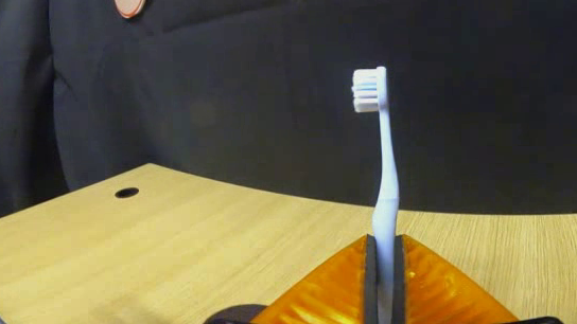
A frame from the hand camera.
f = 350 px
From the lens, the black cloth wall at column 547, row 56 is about 219mm away.
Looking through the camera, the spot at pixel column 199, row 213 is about 532mm away.
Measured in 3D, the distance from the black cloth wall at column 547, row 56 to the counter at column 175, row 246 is 496mm.
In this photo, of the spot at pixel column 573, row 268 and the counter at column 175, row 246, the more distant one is the counter at column 175, row 246.
